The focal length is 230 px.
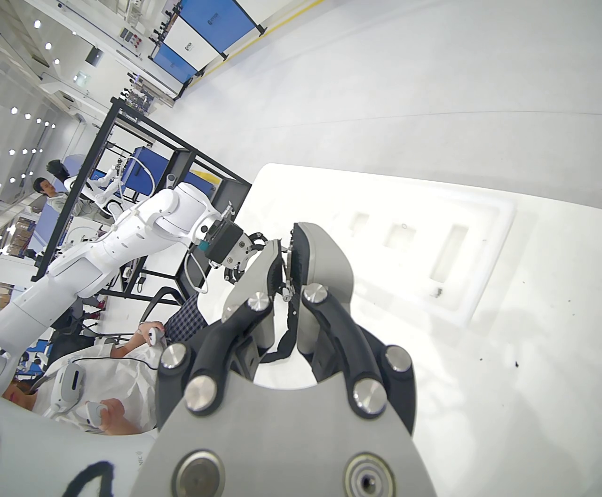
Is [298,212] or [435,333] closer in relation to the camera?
[435,333]

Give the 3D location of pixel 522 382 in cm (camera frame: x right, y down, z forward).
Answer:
(31.1, 19.6, 26.6)

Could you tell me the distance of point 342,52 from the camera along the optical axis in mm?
1848

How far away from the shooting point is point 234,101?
10.395 feet

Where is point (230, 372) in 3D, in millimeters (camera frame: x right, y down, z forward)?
(-18, 40, 64)

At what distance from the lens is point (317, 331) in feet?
0.27

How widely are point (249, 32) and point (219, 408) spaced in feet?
16.83

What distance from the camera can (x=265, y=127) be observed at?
2.28 m

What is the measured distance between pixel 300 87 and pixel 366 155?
1.26 meters

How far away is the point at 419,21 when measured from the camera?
138.7 cm

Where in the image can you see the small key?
(284,294)

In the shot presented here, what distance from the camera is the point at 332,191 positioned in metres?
0.57

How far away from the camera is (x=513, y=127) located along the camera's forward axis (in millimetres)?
866

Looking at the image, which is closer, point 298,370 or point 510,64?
point 298,370

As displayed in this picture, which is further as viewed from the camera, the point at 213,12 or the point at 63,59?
the point at 63,59

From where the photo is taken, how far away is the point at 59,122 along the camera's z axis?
4.67 metres

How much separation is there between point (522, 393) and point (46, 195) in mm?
4229

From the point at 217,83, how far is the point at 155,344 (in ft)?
15.38
